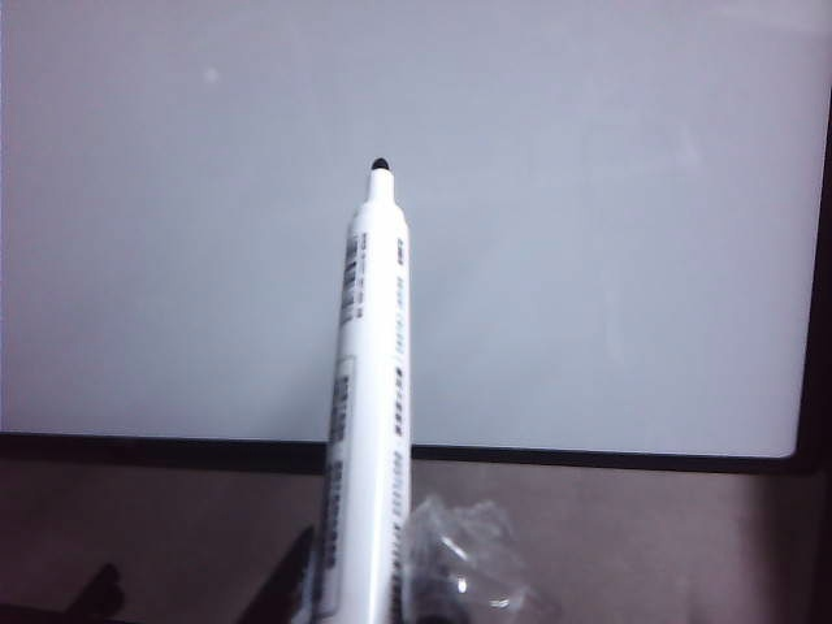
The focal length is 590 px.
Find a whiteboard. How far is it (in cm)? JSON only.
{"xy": [607, 163], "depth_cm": 35.4}
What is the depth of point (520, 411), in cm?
46.5
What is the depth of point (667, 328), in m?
0.398
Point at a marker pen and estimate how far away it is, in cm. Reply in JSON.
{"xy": [368, 454], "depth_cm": 9.8}
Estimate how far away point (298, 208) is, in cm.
42.7
